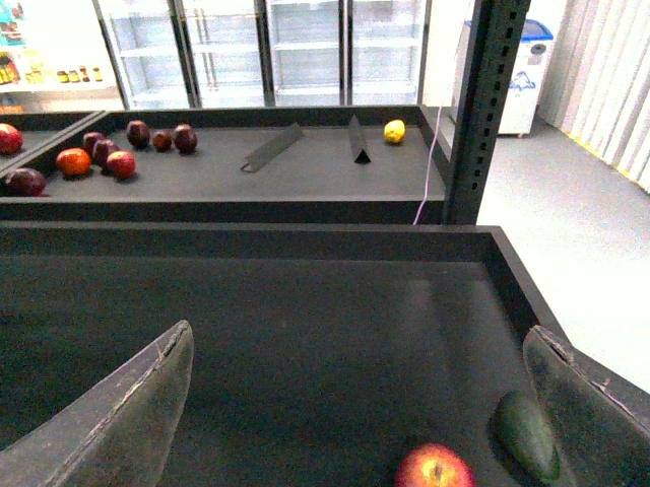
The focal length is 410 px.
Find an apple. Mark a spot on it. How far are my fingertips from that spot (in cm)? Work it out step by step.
Where the fingertips would meet: at (357, 339), depth ≈ 10.0 cm
Apple: at (435, 469), depth ≈ 40.9 cm
Ahead = object depth - fingertip depth = 40.9 - 10.0 = 30.9 cm
Right of the fingertips ≈ 10.4 cm
Down from the fingertips ≈ 20.3 cm
Straight-line distance = sqrt(ahead^2 + right^2 + down^2) = sqrt(30.9^2 + 10.4^2 + 20.3^2) = 38.4 cm
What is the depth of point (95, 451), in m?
0.06
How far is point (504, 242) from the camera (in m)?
0.73
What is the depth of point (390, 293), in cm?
71.6
